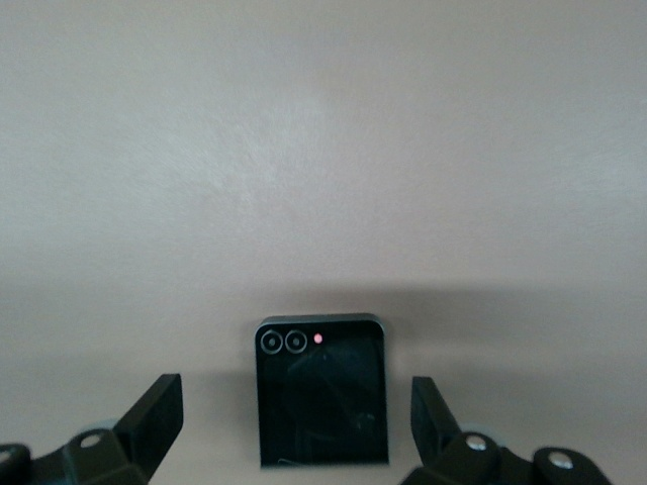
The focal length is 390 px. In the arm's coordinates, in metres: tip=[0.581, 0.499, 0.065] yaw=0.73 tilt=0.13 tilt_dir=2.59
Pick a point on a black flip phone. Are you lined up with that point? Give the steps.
Black flip phone: pixel (320, 390)
Going straight down, the gripper lands at: (308, 354)
Gap right in the picture: about 0.006 m
Gap up in the picture: about -0.020 m
Picture right, in the arm's axes = (cos(yaw), sin(yaw)) = (cos(0.73), sin(0.73)) = (0.745, 0.667)
Picture up, in the arm's axes = (-sin(yaw), cos(yaw)) = (-0.667, 0.745)
Move = gap right * picture right + gap up * picture up = 0.006 * (0.745, 0.667) + (-0.020) * (-0.667, 0.745) = (0.018, -0.011) m
Goal = tip + move = (0.581, 0.499) + (0.018, -0.011) = (0.599, 0.488) m
Length of the move = sqrt(0.018^2 + (-0.011)^2) = 0.021 m
Lined up (within 0.02 m)? 0.021 >= 0.02, so no
